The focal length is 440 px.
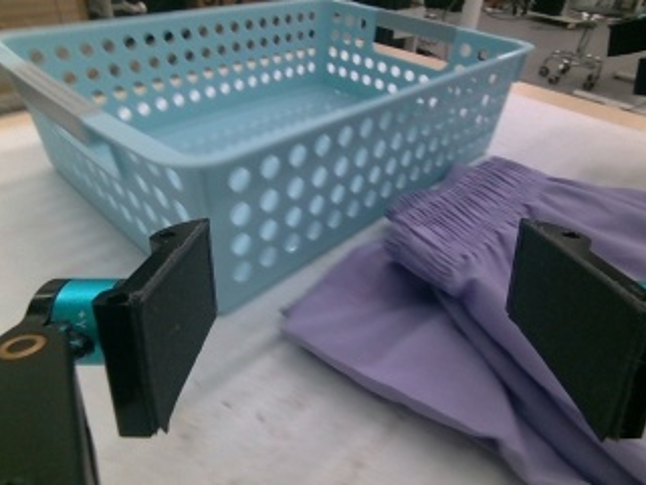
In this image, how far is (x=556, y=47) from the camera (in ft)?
10.648

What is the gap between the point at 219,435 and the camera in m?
0.159

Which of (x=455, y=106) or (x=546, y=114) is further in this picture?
(x=546, y=114)

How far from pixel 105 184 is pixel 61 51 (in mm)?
118

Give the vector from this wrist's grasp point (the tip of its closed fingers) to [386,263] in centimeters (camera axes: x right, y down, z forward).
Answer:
(2.2, 0.9, 10.6)

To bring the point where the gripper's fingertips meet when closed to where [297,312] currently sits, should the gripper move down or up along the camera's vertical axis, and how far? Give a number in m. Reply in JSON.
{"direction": "down", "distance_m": 0.028}

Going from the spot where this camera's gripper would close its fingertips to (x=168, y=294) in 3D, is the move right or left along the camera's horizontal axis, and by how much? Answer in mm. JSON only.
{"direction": "left", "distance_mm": 37}

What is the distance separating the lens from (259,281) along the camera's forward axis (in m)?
0.210

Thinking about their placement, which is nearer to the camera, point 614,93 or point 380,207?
point 380,207

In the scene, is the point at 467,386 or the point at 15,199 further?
the point at 15,199

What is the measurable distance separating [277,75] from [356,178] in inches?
9.15

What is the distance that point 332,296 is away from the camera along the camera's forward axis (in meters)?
0.199

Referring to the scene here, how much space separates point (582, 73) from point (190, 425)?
3560 mm

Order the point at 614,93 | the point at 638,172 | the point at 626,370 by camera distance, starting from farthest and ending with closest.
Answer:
1. the point at 614,93
2. the point at 638,172
3. the point at 626,370

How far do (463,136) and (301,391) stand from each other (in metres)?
0.215

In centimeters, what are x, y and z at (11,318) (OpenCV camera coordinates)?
(-14.0, 3.4, 19.5)

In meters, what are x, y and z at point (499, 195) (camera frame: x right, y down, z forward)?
(0.101, -0.027, 0.250)

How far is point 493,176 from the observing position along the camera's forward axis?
0.860 feet

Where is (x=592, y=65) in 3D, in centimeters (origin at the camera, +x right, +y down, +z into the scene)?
(181.7, -119.1, 292.8)

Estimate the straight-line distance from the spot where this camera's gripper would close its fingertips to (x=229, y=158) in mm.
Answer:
66

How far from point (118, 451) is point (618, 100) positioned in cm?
318.4

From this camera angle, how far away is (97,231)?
0.248 meters

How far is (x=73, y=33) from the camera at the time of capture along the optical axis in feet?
0.907

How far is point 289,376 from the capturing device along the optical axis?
0.591 ft

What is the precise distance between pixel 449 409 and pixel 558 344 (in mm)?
82

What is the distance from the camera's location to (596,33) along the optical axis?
3019 millimetres

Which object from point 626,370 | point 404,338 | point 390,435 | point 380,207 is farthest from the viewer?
point 380,207
